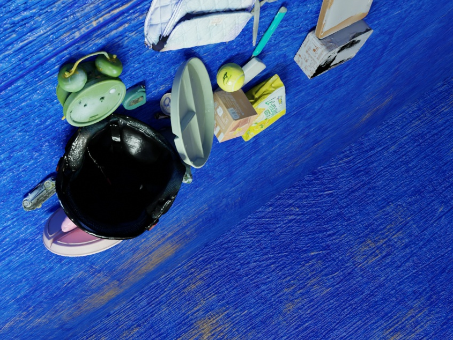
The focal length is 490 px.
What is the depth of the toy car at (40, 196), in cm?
108.1
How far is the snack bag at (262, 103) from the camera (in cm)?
140.1
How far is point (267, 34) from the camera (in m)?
1.125
